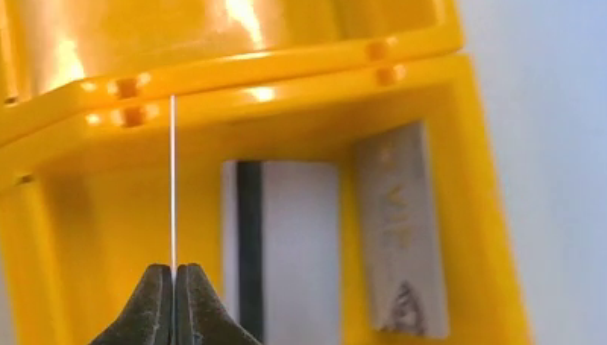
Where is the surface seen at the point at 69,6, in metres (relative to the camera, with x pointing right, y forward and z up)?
(-0.103, 0.279, 0.073)

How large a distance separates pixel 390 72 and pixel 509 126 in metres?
0.08

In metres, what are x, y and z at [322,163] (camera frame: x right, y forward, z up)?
(0.007, 0.306, 0.004)

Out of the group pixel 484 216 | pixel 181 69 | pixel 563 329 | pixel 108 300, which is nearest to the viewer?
pixel 181 69

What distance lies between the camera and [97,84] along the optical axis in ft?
0.67

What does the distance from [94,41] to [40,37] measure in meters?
0.02

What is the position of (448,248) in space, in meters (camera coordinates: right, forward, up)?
(0.053, 0.259, -0.029)

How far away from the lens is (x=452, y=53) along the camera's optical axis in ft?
0.82

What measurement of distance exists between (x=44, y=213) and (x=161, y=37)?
0.10 metres

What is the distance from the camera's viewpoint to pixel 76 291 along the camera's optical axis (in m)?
0.26

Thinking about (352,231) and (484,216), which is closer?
(484,216)

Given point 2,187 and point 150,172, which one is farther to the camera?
point 150,172

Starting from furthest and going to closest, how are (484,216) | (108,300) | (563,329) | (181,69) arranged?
(563,329) > (108,300) > (484,216) > (181,69)

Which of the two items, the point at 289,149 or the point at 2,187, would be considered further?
the point at 289,149

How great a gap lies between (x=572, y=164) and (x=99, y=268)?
0.645ft

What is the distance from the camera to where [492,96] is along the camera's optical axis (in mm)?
292

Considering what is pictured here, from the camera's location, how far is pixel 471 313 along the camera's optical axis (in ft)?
0.83

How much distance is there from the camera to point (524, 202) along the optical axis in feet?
0.96

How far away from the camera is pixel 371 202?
299 mm

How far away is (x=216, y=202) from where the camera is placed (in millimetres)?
289

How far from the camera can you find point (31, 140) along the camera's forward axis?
216 mm

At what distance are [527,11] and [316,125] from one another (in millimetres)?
95
